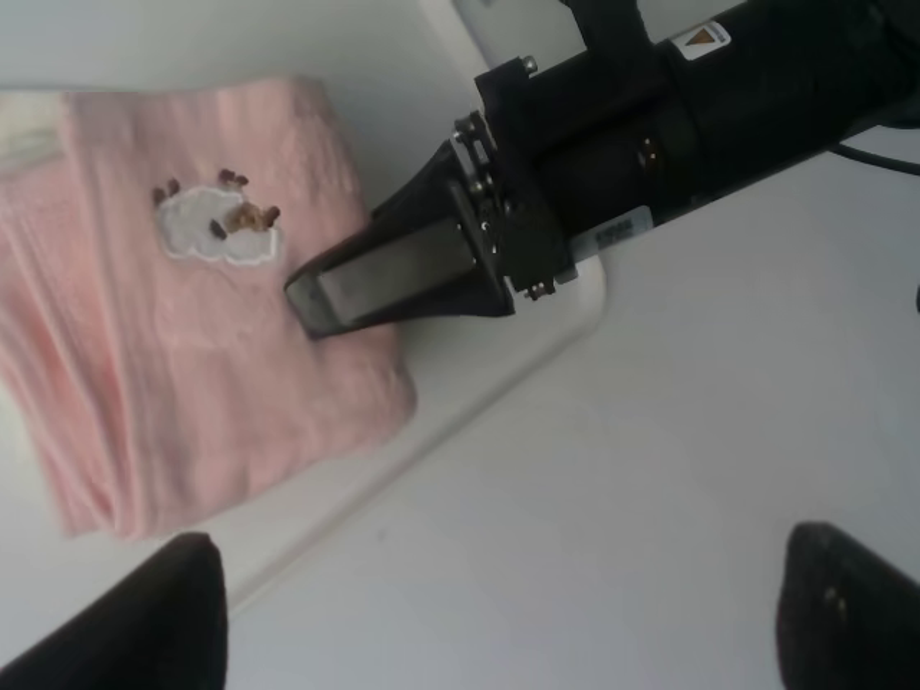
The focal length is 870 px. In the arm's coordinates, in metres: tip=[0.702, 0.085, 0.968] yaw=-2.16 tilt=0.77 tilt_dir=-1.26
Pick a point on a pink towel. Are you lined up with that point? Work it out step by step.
Pink towel: at (167, 380)
Spot straight below the gripper: (144, 527)
Error right in the image ≈ -0.013 m (measured parallel to the ground, though from here the point appears right of the landing spot)
Error up in the image ≈ 0.044 m
Image right, in the arm's axes = (cos(yaw), sin(yaw)) = (cos(-2.16), sin(-2.16)) = (-0.556, -0.831)
Image up, in the arm's axes = (-sin(yaw), cos(yaw)) = (0.831, -0.556)
Move = error right * image right + error up * image up = -0.013 * (-0.556, -0.831) + 0.044 * (0.831, -0.556) = (0.044, -0.014) m
Goal = tip + move = (0.702, 0.085) + (0.044, -0.014) = (0.746, 0.071) m
Length of the move = sqrt(0.044^2 + (-0.014)^2) = 0.046 m
Lined up (within 0.02 m)? 0.046 >= 0.02, so no
